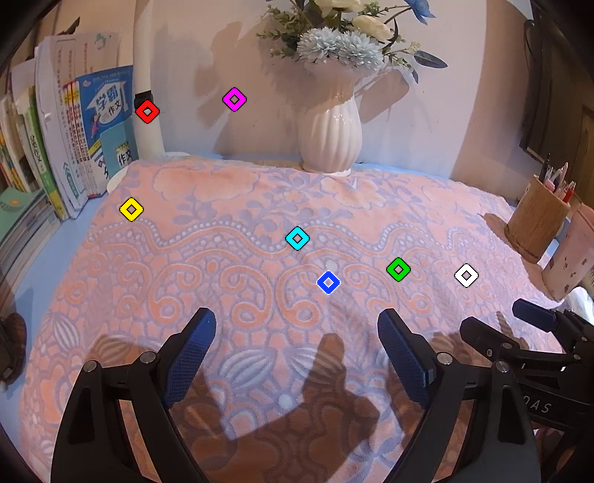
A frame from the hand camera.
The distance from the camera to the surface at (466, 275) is 19 centimetres.
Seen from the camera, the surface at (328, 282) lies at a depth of 18 centimetres.
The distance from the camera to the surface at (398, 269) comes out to 19 centimetres.
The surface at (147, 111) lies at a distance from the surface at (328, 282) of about 36 centimetres.
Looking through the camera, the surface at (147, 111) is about 25 centimetres away.
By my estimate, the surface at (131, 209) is 21 centimetres from the camera.
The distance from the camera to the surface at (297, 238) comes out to 21 centimetres.
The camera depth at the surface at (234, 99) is 32 centimetres.
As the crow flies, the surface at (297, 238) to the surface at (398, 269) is 10 centimetres.
